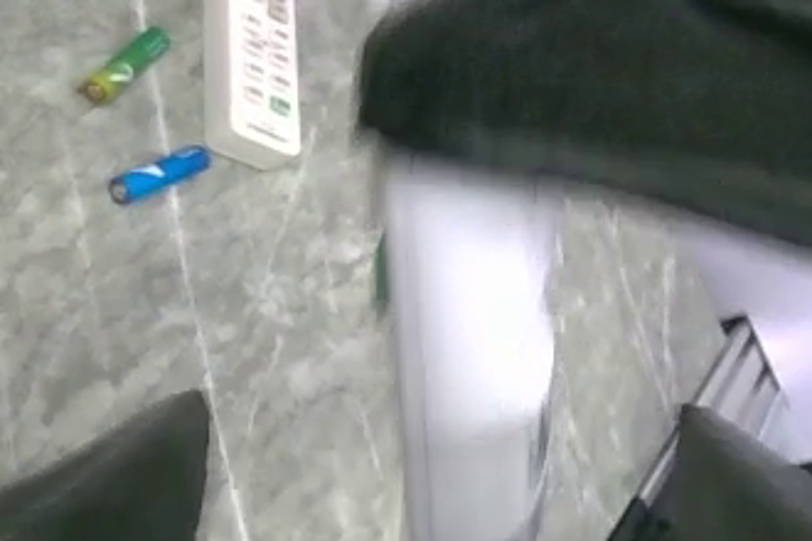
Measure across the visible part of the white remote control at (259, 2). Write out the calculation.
Actual span: about 3.8 cm
Edge pixels: (205, 2), (294, 2)
Span in the image = 294 - 205 = 89 px
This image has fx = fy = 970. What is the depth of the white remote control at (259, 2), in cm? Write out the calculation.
Depth = focal length * actual span / span in the image = 970 * 3.8 / 89 = 41.4 cm
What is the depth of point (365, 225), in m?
0.445
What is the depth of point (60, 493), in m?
0.102
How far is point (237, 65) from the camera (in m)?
0.380
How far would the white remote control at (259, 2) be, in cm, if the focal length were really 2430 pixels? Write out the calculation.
Depth = focal length * actual span / span in the image = 2430 * 3.8 / 89 = 103.8 cm
